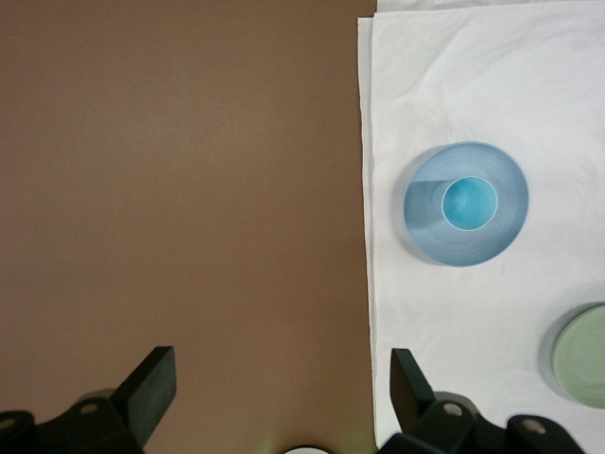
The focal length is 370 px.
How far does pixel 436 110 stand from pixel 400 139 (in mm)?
70

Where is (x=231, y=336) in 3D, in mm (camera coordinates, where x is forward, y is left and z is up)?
(650, 132, -187)

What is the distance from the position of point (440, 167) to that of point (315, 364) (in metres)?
0.402

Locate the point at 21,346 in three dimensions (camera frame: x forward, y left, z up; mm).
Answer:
(660, 516, -210)

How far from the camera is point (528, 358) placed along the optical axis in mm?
651

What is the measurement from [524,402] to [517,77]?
0.567 metres

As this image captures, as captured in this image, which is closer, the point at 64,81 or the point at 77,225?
the point at 64,81

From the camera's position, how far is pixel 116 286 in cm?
63.4

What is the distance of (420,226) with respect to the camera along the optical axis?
600 millimetres

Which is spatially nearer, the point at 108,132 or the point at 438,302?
the point at 108,132

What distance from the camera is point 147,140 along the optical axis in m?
0.585

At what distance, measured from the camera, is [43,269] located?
2.067 feet

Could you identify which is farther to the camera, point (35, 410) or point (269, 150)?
point (35, 410)

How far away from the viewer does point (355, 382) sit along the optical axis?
26.15 inches

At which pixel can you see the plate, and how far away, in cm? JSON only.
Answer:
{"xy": [425, 222], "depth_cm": 60.0}

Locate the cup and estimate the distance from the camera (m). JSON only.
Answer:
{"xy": [470, 202], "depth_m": 0.571}

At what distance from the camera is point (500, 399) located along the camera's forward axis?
66.6cm

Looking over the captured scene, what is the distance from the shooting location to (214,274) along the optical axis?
62.8cm

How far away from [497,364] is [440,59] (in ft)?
1.740
